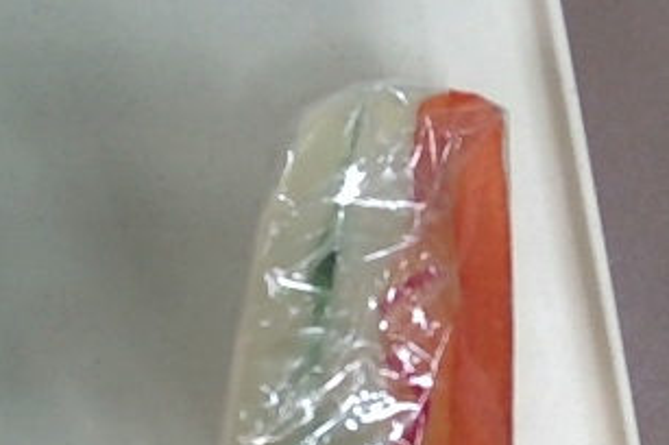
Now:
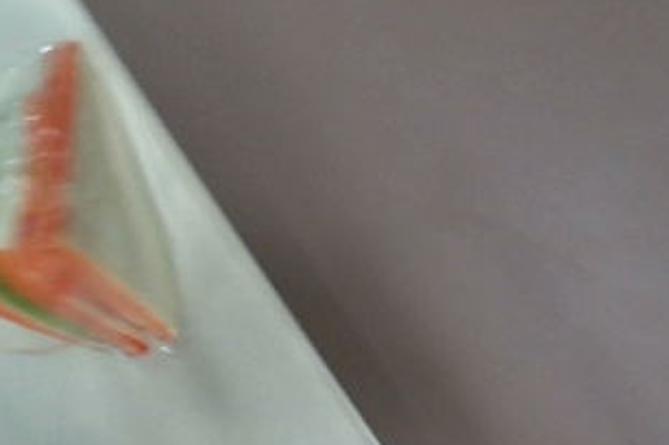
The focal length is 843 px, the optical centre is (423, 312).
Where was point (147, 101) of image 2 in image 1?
[584, 257]
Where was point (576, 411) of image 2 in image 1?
out of view
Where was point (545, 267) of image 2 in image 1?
out of view
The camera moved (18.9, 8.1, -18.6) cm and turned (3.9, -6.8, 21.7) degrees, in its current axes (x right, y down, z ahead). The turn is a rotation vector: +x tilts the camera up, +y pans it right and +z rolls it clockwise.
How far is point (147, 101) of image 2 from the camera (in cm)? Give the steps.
Same point in image 1: (584, 257)
Lens distortion: small
Corrected for the turn = (584, 257) rotated by (-3.9, 6.8, -21.7) degrees = (665, 236)
Parallax in x = 665 - 147 = 518 px
Pixels from centre = 665 - 423 = 242 px
Depth = (focal length * move right - pixels from centre * move ahead) / parallax = (843 * 18.9 - 242 * (-18.6)) / 518 = (15932.7 - (-4501.2)) / 518 = 20433.9 / 518 = 39.4 cm
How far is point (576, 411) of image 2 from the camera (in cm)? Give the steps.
Same point in image 1: out of view, so can't triangulate
Depth ≈ 39.6 cm
